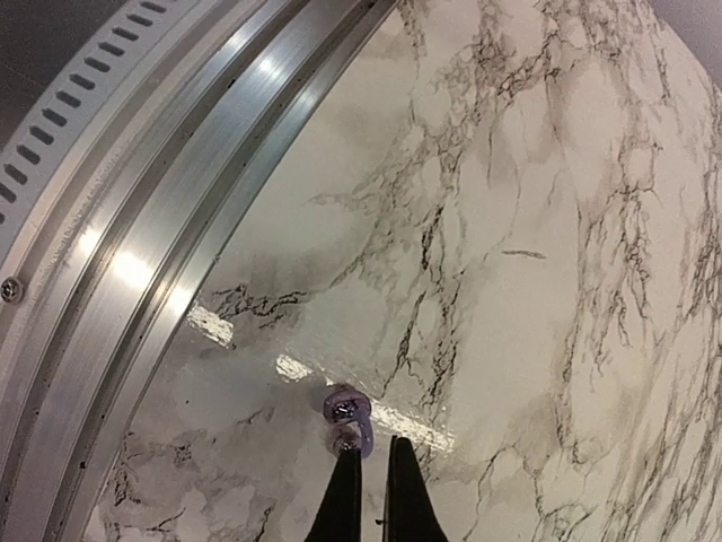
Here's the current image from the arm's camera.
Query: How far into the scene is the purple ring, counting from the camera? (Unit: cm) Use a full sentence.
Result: Looking through the camera, the purple ring is about 14.9 cm away.
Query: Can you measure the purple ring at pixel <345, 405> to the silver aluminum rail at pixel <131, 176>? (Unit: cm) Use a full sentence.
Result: Measured in 3D, the distance from the purple ring at pixel <345, 405> to the silver aluminum rail at pixel <131, 176> is 13.0 cm.
